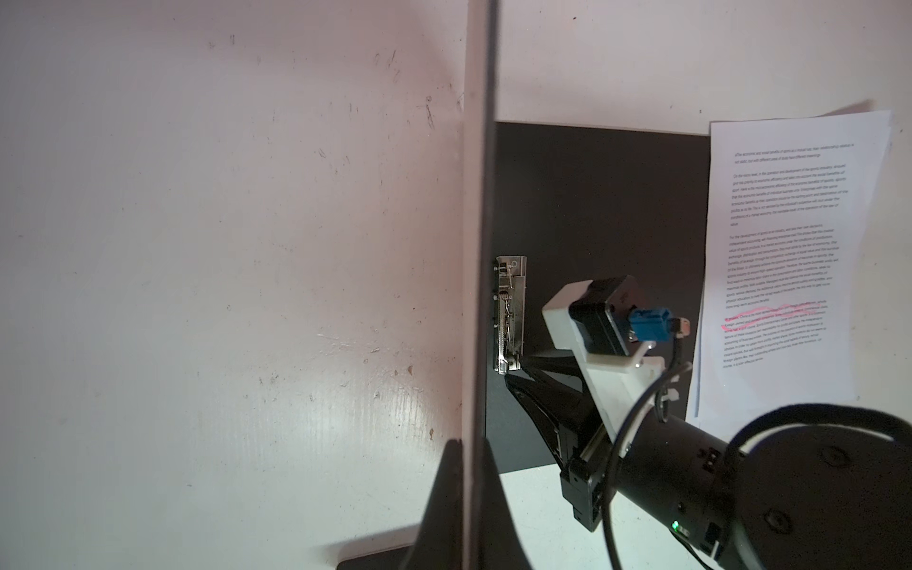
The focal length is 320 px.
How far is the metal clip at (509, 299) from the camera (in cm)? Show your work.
True size ≈ 9.8 cm
Edges: (506, 372), (511, 256)
Apparent size = √((511 − 506)² + (372 − 256)²) = 116 px
Depth = focal length × true size ÷ apparent size = 320 × 9.8 ÷ 116 = 27.0 cm
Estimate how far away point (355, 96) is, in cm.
23.5
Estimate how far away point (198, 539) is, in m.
0.265
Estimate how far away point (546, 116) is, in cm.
26.9
